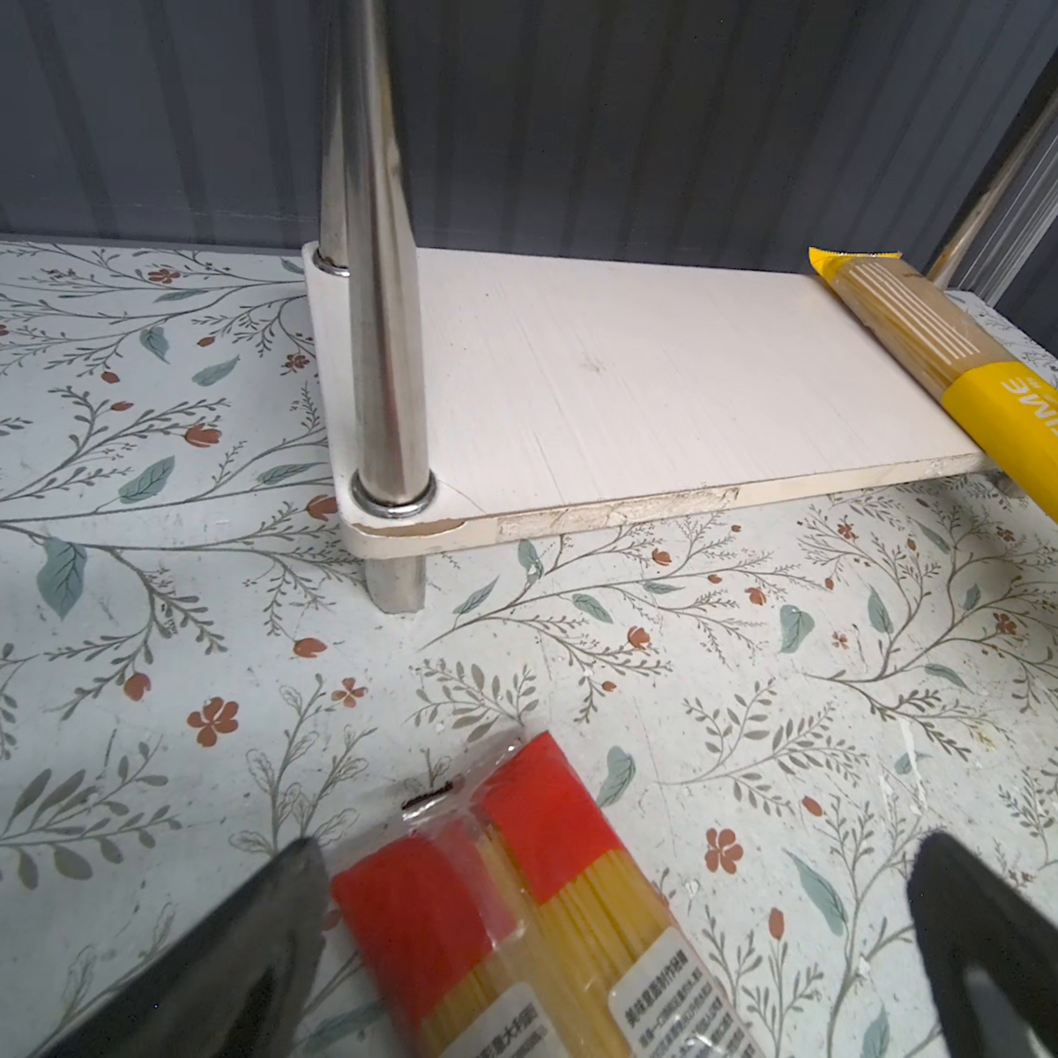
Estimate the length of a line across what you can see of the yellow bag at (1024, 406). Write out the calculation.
Actual span ≈ 5.7 cm
Edges: (986, 451), (1046, 381)
Apparent span = √((1046 - 986)² + (451 - 381)²) = 92 px
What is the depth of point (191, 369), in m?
0.327
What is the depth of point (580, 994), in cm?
16.9
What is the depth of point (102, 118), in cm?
37.2
